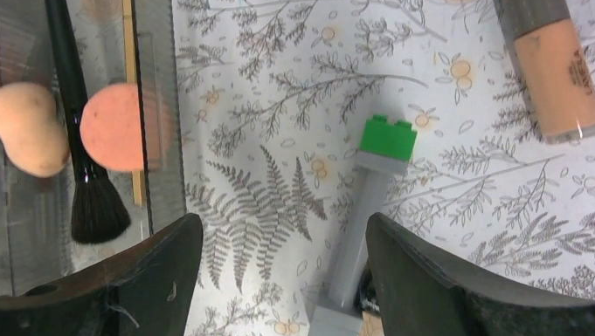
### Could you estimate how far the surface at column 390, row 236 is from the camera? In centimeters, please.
11.7

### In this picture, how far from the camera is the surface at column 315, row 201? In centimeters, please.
27.4

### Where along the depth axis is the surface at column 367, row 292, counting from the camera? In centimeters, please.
24.7

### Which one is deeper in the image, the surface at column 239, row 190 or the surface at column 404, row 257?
surface at column 239, row 190

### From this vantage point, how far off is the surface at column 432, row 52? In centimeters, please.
26.2

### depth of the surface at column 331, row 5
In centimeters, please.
26.9

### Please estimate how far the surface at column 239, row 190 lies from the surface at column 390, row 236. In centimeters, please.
17.9

